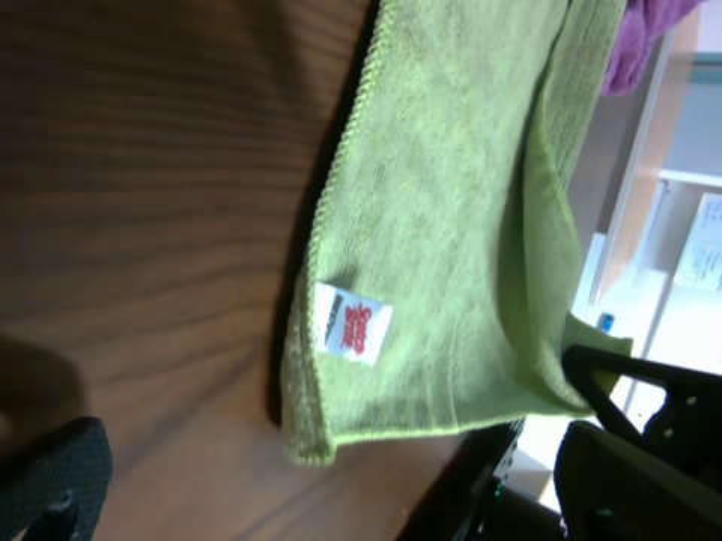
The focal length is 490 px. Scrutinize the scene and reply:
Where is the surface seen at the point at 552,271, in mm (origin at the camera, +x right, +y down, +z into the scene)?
(112, 0, 294)

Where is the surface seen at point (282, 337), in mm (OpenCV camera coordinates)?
(-25, 21, 155)

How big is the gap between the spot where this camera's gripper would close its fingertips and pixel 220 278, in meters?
0.052

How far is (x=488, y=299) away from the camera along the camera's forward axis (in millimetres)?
313

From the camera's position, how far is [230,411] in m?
0.143

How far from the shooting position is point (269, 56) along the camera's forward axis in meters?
0.118

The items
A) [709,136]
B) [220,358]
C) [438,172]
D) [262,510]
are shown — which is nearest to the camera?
[220,358]

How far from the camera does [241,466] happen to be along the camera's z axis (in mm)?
156

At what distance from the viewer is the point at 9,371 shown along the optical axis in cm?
8.5

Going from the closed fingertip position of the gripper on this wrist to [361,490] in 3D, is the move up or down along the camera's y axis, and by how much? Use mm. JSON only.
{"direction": "down", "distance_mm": 80}

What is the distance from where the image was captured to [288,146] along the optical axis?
132mm

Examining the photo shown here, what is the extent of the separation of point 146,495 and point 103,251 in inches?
2.71

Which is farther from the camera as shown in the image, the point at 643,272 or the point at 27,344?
the point at 643,272

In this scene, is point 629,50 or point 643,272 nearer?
point 629,50

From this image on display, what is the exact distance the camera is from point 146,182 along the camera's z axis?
9.9 cm

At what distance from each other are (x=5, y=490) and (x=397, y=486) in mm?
268

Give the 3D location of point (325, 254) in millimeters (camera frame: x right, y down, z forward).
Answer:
(-12, -5, 156)

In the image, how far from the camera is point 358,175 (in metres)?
0.164

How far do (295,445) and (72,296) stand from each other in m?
0.081

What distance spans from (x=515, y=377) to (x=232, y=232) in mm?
231

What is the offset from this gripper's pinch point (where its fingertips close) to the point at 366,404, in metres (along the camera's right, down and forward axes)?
(0.009, 0.024, 0.115)

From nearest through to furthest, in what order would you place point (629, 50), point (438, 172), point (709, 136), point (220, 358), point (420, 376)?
point (220, 358), point (438, 172), point (420, 376), point (629, 50), point (709, 136)

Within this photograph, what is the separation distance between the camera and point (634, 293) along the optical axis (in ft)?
9.950

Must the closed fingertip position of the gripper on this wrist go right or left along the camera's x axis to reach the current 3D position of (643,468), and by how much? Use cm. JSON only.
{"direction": "right", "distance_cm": 5.0}

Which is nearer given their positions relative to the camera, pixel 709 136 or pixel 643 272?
pixel 709 136

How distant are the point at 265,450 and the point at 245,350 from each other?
0.045m

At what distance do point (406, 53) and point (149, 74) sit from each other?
0.102 meters
